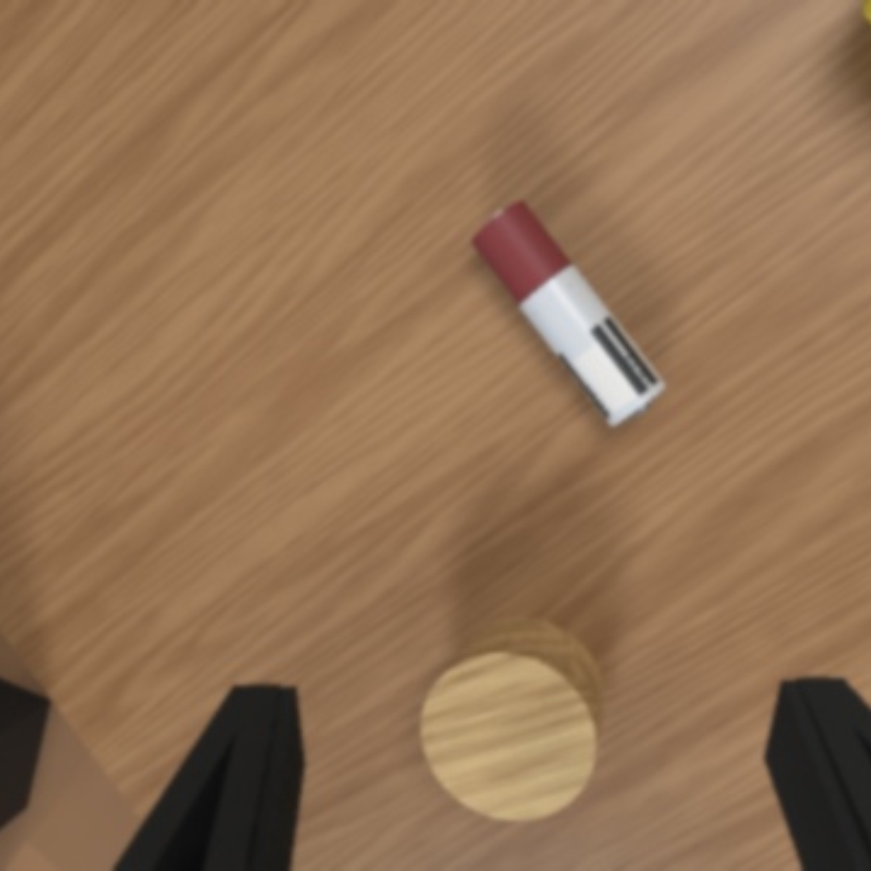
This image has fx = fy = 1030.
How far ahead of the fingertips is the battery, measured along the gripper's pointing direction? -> Estimated 114 millimetres.
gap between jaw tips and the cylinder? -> 113 millimetres away.
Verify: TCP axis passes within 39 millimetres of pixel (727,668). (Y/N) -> N
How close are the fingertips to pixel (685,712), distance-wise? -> 134 millimetres, roughly.
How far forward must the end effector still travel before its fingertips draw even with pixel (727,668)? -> 89 millimetres.
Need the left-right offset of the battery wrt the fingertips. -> Should be 16 millimetres to the right.
